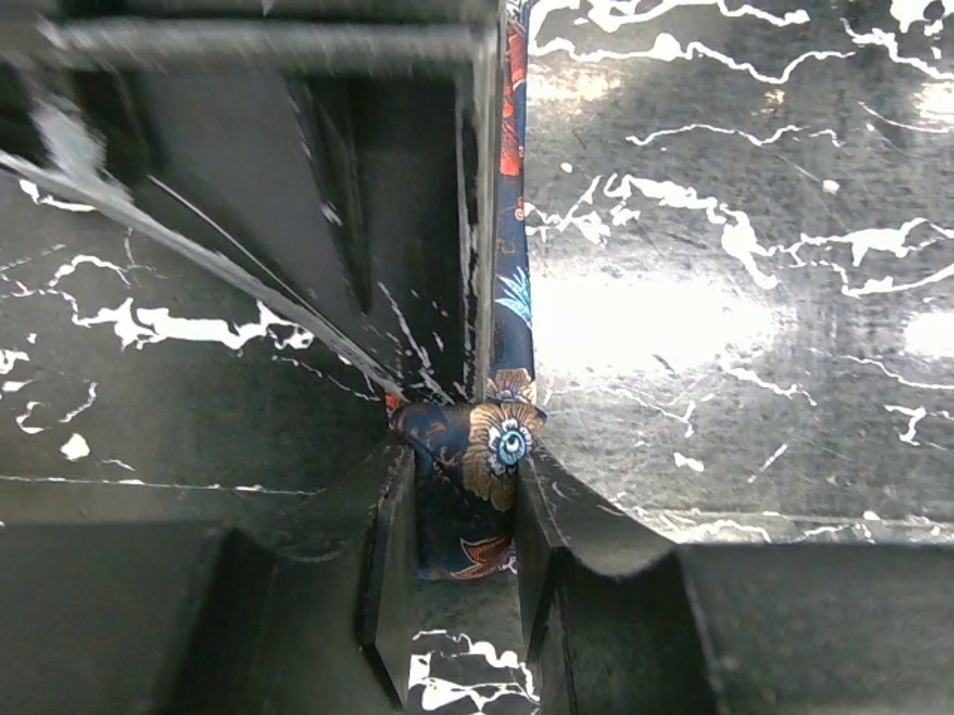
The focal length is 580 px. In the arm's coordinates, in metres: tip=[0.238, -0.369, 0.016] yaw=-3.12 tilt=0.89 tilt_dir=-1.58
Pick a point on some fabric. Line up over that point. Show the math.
Fabric: pixel (471, 446)
Spot straight below the gripper: (471, 438)
Error right in the image ≈ 0.000 m
Error up in the image ≈ 0.001 m
Image right, in the arm's axes = (cos(yaw), sin(yaw)) = (cos(-3.12), sin(-3.12)) = (-1.000, -0.022)
Image up, in the arm's axes = (-sin(yaw), cos(yaw)) = (0.022, -1.000)
Move = error right × image right + error up × image up = 0.000 × (-1.000, -0.022) + 0.001 × (0.022, -1.000) = (0.000, -0.001) m
Target = tip + move = (0.238, -0.369) + (0.000, -0.001) = (0.238, -0.370) m
Distance to move = √(0.000² + (-0.001)²) = 0.001 m
Already lined up (within 0.02 m)? 0.001 < 0.02, so yes
